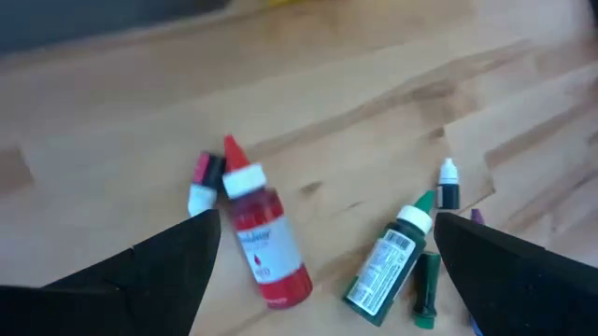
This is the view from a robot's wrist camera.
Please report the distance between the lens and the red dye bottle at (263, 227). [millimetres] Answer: 192
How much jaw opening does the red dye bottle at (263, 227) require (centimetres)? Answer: 3.2
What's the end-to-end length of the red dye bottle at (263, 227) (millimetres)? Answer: 120
